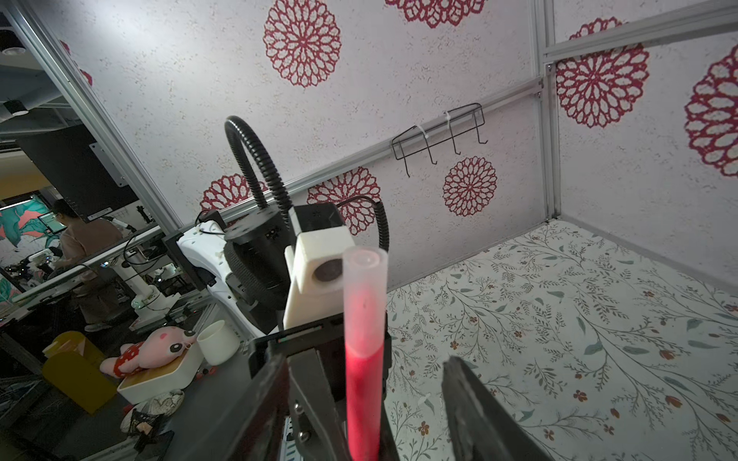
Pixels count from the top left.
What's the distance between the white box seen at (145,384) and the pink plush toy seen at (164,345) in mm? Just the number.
101
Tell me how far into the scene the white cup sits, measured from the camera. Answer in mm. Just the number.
731
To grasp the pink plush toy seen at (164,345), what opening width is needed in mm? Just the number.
70
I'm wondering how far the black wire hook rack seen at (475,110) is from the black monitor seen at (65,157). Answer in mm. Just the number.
1031
